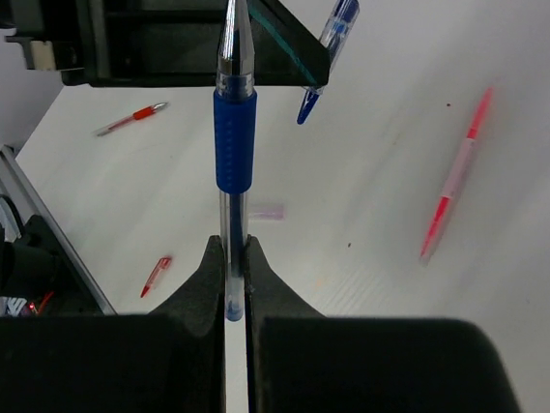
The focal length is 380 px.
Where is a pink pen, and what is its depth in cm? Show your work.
Pixel: (457, 176)
Edges: (422, 260), (492, 88)
Apparent size = √((492 - 422)² + (260 - 88)²) = 186 px
Actual size ≈ 14.3 cm
Distance from the camera = focal length × actual size / apparent size = 380 × 14.3 / 186 = 29.2 cm
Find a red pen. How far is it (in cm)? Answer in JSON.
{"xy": [143, 113], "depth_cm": 48.5}
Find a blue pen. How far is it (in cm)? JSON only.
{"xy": [343, 16], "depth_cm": 13.5}
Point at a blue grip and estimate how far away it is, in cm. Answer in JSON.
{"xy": [234, 116], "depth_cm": 8.8}
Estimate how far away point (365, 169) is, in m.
0.318
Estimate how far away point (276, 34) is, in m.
0.133
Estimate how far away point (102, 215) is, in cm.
47.1
